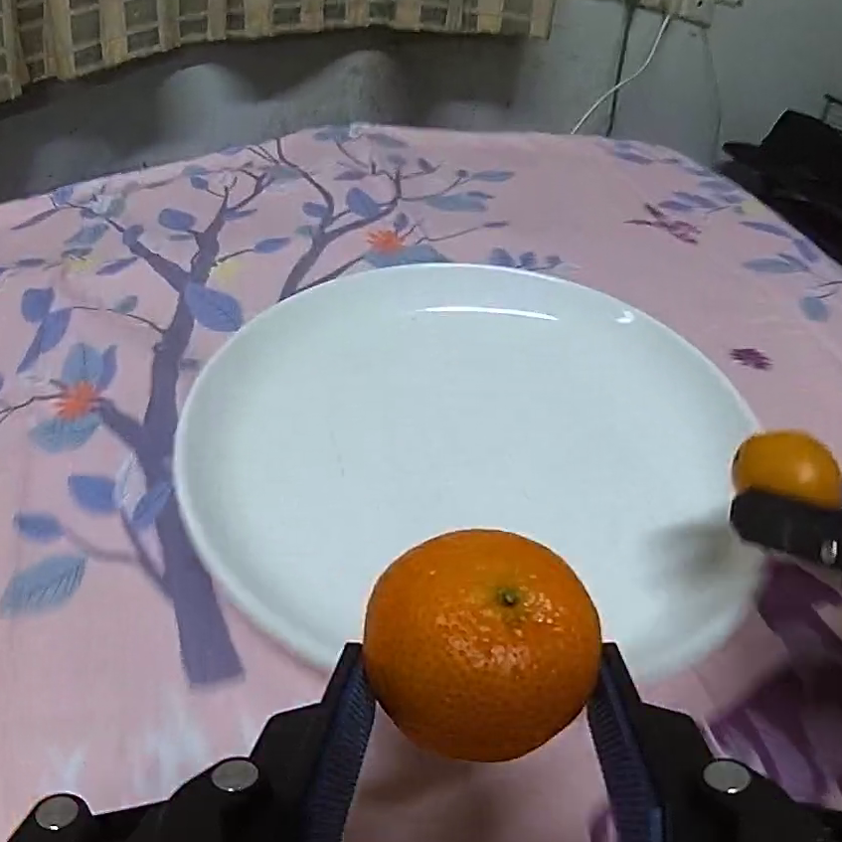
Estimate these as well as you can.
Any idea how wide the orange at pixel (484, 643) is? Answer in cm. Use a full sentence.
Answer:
The width across the orange at pixel (484, 643) works out to 4.4 cm.
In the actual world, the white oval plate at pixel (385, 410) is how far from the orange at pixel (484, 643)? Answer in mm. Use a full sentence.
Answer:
distance from the white oval plate at pixel (385, 410) to the orange at pixel (484, 643) is roughly 203 mm
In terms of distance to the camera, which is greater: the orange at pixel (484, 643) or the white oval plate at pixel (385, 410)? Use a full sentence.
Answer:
Between the orange at pixel (484, 643) and the white oval plate at pixel (385, 410), the one lying at greater depth is the white oval plate.
